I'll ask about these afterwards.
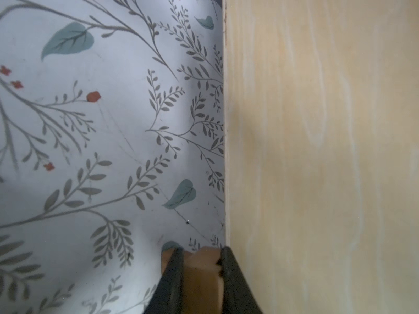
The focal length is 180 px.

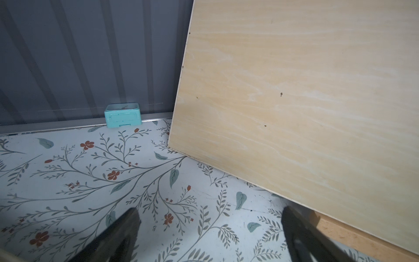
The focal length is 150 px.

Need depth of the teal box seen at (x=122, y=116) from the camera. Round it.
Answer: Around 28 centimetres
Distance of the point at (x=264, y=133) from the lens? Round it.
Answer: Around 22 centimetres
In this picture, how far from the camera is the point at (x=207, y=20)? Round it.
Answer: Around 23 centimetres
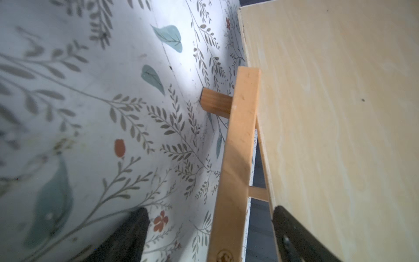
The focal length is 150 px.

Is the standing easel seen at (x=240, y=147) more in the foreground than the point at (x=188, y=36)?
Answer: Yes
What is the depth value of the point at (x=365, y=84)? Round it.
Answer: Around 13 centimetres
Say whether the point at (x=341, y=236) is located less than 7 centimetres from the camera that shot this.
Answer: No
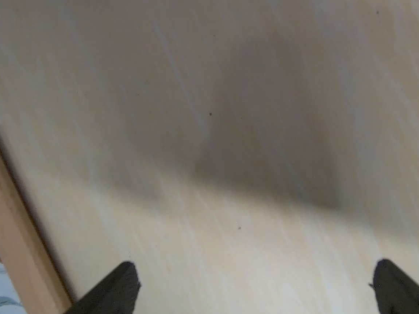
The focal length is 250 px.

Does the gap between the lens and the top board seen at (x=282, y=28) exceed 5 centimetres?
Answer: Yes
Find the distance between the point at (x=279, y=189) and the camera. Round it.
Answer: Around 12 centimetres
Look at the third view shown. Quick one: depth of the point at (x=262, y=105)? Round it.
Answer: Around 14 centimetres
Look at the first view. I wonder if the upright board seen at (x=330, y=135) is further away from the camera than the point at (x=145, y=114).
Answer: No
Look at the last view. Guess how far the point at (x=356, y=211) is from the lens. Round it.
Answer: Around 11 centimetres
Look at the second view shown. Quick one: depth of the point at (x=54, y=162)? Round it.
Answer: Around 22 centimetres
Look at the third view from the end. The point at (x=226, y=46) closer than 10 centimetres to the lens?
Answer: No
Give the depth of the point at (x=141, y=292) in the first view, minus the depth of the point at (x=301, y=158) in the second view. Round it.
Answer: -9 centimetres
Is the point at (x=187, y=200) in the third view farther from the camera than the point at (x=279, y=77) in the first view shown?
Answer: Yes
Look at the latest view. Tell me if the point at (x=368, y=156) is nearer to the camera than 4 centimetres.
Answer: No
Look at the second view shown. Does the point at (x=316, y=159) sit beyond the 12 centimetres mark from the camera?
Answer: Yes
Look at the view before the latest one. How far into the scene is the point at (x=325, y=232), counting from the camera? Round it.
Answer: Around 11 centimetres
